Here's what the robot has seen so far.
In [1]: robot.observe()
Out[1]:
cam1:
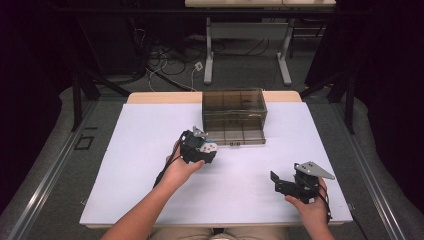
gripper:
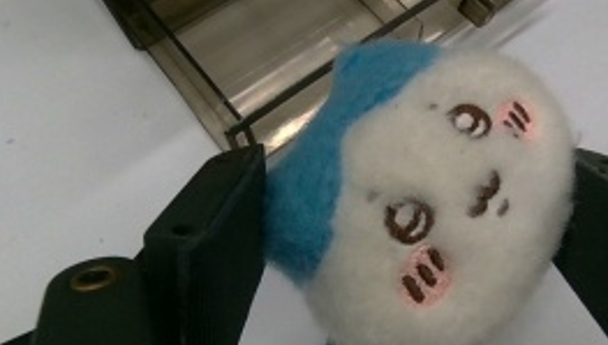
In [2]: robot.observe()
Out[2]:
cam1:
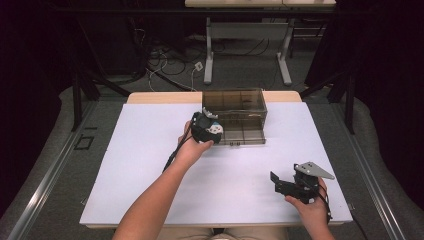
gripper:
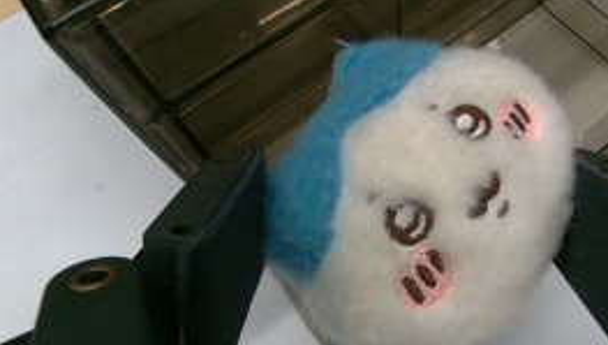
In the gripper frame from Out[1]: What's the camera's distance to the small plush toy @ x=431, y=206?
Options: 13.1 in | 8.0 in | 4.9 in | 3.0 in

3.0 in

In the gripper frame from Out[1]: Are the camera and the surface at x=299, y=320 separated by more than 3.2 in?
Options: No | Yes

Yes

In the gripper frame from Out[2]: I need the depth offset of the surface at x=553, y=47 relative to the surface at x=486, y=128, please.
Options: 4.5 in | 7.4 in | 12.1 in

4.5 in

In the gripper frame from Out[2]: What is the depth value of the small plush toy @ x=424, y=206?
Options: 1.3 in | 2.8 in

2.8 in

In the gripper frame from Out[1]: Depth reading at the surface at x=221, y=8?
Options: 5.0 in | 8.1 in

8.1 in

